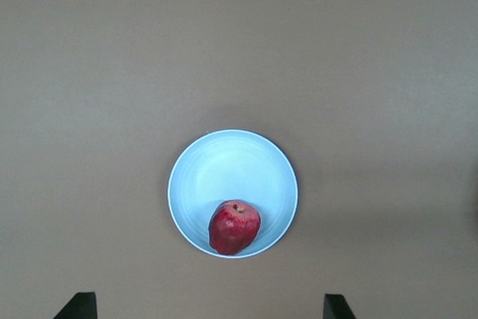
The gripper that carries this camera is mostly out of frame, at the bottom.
[INFO] hand-cam up/down offset from the gripper's centerline to the light blue plate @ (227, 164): Up: 3.4 cm.
[INFO] the apple left-right relation to gripper: Right.
[INFO] the light blue plate depth along approach from the gripper tips: 44.5 cm.
